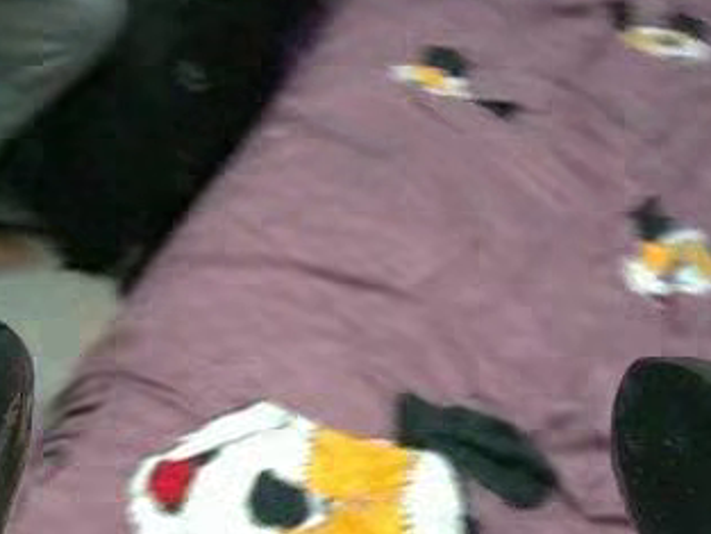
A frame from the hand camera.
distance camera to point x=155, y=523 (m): 0.460
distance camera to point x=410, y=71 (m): 0.943
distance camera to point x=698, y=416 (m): 0.088
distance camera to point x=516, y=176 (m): 0.822
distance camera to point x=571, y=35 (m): 1.058
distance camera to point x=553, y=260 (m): 0.725
